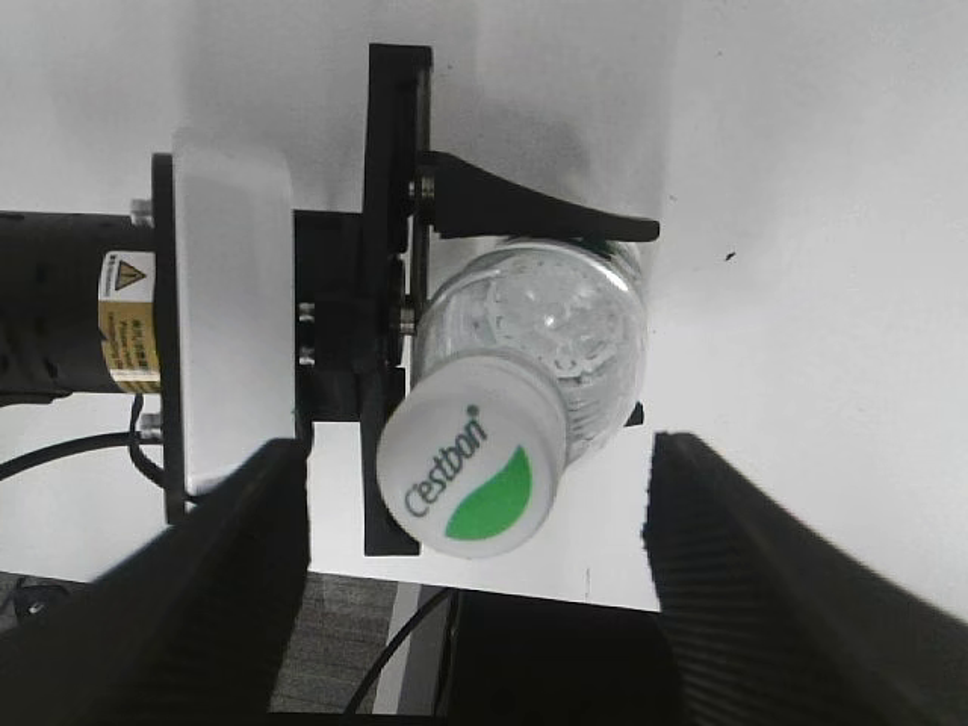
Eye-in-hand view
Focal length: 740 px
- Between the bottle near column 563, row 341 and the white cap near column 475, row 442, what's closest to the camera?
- It's the white cap.
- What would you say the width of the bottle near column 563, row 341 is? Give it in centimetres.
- Probably around 5.5 centimetres.
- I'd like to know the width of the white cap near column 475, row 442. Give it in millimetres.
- 29 millimetres, roughly.
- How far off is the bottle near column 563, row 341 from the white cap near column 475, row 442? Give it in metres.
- roughly 0.062 metres
